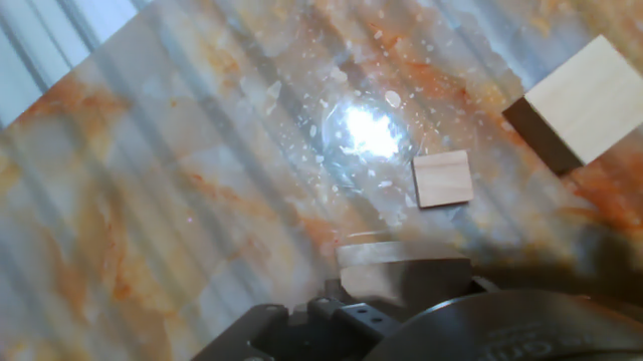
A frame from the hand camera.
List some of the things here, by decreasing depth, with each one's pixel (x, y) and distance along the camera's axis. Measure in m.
- small wooden square block: [443, 178]; 0.257 m
- large wooden block: [594, 99]; 0.232 m

